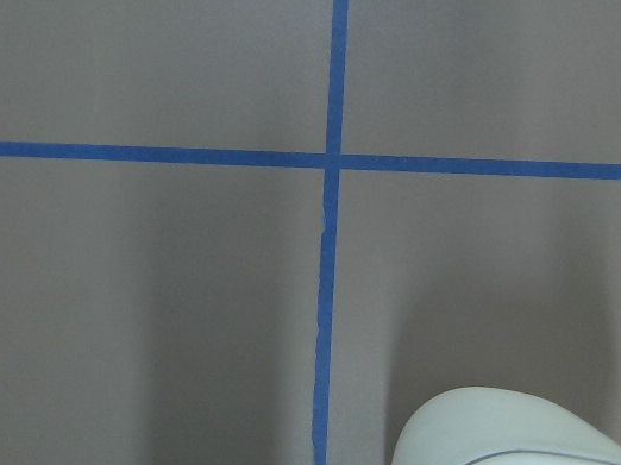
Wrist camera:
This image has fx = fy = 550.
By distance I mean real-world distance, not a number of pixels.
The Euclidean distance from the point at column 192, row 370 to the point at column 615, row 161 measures 30.7 centimeters.
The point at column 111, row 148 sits 37.0 centimeters from the camera.
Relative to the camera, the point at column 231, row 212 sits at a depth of 36.4 centimeters.
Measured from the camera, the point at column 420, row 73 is 35.4 centimeters away.
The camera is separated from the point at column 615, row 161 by 34.5 centimeters.
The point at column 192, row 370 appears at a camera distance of 36.7 centimeters.
